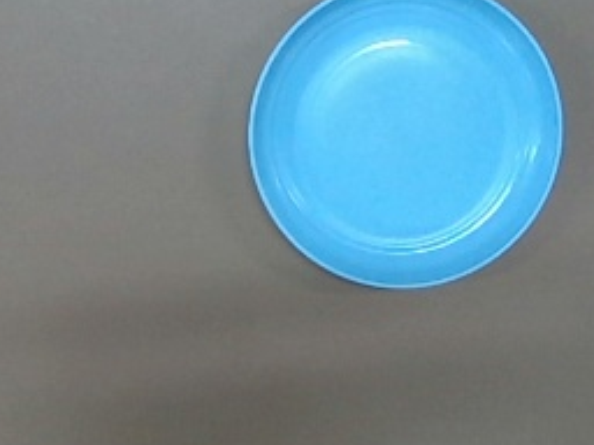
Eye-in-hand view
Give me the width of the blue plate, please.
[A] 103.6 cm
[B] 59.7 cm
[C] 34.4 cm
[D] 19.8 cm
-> [D]
